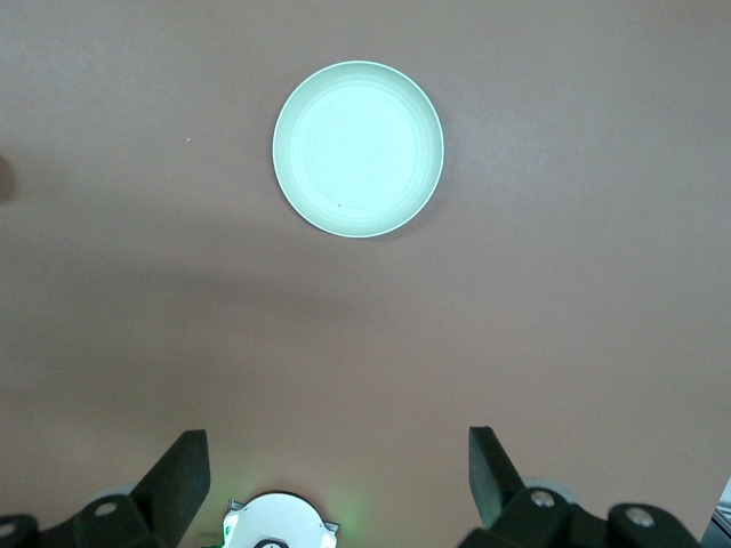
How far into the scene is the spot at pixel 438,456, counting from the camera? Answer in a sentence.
From where the picture was taken, the spot at pixel 438,456 is about 692mm away.
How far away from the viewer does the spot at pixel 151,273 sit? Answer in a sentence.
In camera coordinates, the spot at pixel 151,273 has a depth of 643mm.
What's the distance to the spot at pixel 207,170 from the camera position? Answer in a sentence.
The camera sees the spot at pixel 207,170 at a depth of 611mm.
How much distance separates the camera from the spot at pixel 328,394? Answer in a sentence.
The spot at pixel 328,394 is at a depth of 675mm.
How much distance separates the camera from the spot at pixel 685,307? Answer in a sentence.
From the viewpoint of this photo, the spot at pixel 685,307 is 633mm away.
